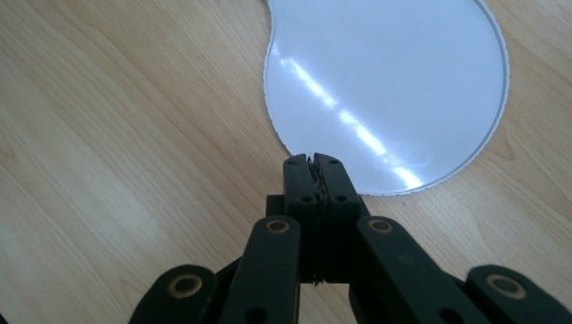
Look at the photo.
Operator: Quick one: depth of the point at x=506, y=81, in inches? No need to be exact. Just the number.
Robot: 8
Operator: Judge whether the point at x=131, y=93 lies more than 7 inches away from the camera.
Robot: Yep.
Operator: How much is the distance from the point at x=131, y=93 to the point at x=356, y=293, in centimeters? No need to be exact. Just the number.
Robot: 24
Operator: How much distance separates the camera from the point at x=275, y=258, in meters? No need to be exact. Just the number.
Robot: 0.06
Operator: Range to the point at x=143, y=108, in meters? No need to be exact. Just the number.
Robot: 0.24
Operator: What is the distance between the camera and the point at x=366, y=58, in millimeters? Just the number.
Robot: 208
